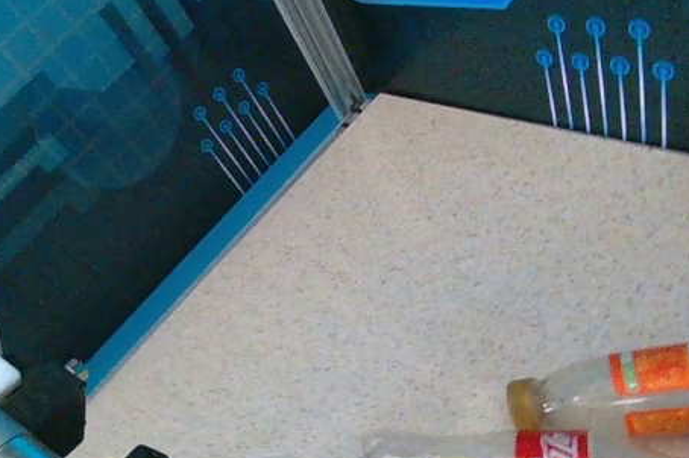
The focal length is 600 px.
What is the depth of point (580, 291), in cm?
50.6
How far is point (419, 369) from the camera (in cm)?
53.6
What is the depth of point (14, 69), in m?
0.616
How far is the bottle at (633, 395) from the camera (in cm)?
39.8
